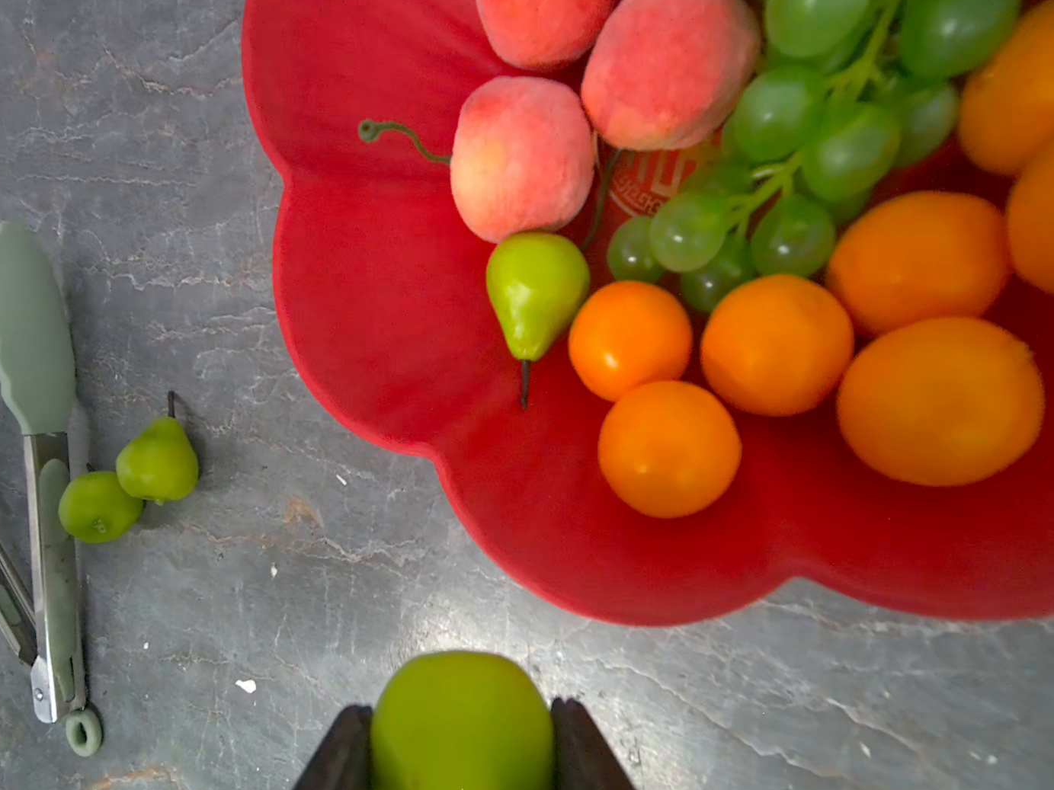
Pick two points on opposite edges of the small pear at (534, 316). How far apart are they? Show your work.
Real span ≈ 2.4 cm
Edges: (500, 327), (583, 301)
Span in pixels = √((583 - 500)² + (327 - 301)²) = 87 px
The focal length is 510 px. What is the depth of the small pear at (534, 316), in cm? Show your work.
Depth = focal length × real span / span in pixels = 510 × 2.4 / 87 = 14.1 cm
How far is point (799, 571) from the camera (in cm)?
10.8
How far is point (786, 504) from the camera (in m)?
0.119
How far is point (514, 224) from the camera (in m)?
0.150
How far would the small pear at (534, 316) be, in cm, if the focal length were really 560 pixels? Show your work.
Depth = focal length × real span / span in pixels = 560 × 2.4 / 87 = 15.4 cm
